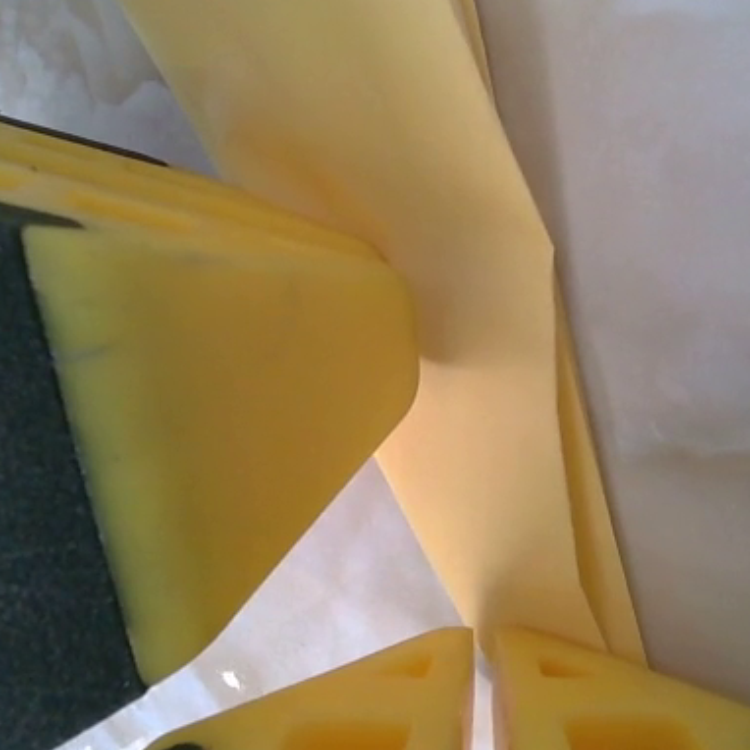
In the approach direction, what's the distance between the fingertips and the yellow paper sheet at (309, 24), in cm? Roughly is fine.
3 centimetres.
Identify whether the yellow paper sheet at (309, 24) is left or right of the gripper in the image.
Left.
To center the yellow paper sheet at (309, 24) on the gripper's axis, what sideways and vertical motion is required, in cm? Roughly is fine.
Left 2 centimetres and up 7 centimetres.
